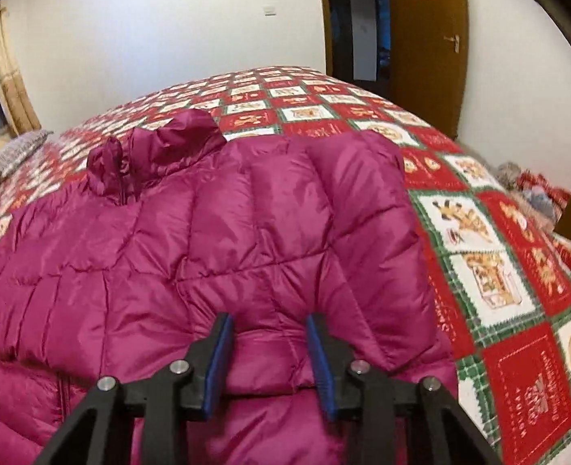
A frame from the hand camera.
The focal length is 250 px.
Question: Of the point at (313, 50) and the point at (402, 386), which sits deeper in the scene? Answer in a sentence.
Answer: Of the point at (313, 50) and the point at (402, 386), the one with the larger depth is the point at (313, 50).

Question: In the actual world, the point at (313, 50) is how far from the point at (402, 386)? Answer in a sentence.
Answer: Measured point to point, the point at (313, 50) and the point at (402, 386) are 2.323 m apart.

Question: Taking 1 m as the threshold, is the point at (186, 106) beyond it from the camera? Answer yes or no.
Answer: No

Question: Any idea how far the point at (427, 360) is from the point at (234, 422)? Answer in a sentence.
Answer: The vector from the point at (427, 360) to the point at (234, 422) has a length of 0.090 m.

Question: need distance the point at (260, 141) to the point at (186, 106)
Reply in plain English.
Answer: Straight-line distance, the point at (260, 141) to the point at (186, 106): 0.419 m.

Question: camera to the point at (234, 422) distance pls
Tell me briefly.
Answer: The depth of the point at (234, 422) is 0.079 m.

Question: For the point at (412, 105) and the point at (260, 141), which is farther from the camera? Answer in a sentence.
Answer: Between the point at (412, 105) and the point at (260, 141), the object deeper in the scene is the point at (412, 105).

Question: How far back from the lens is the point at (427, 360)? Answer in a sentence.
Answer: In this image, the depth of the point at (427, 360) is roughly 0.090 m.

